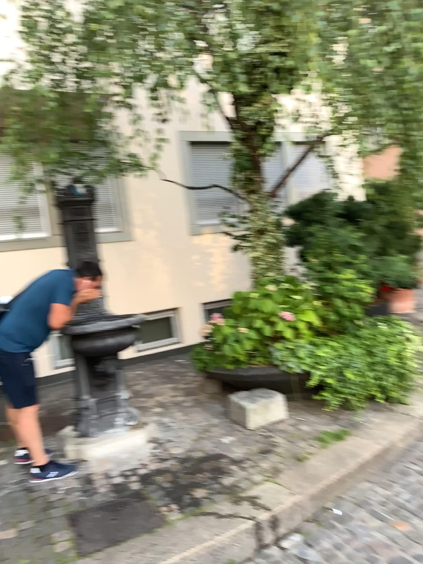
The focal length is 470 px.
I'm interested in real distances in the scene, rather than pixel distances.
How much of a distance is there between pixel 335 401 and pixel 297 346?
525mm

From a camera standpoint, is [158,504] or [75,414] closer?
[158,504]

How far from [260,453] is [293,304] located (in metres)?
1.28

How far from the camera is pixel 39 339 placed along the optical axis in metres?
3.23

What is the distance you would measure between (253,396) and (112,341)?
1.31m

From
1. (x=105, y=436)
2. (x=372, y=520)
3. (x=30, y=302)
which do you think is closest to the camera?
(x=372, y=520)

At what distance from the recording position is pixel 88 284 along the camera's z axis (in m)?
3.43

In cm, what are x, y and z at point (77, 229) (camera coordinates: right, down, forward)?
(-108, -41, 377)

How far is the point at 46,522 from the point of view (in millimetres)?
2740

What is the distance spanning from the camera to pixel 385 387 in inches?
156

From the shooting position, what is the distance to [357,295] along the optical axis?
398 centimetres

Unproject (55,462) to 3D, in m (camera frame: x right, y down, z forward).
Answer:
(-1.16, 1.35, 3.48)

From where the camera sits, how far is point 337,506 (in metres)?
2.83

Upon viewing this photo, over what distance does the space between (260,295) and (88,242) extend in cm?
156

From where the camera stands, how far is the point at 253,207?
4.86 m

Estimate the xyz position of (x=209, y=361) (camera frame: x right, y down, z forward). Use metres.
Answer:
(-0.03, 0.76, 4.43)

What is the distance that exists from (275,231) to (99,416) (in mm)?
2431

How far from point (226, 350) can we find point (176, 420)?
755mm

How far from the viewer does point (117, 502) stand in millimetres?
2875

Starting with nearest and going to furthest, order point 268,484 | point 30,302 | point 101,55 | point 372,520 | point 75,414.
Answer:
point 101,55 < point 372,520 < point 268,484 < point 30,302 < point 75,414

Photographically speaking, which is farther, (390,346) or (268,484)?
(390,346)

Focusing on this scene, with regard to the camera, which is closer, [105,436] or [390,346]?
[105,436]

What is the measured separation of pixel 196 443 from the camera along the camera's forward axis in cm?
361
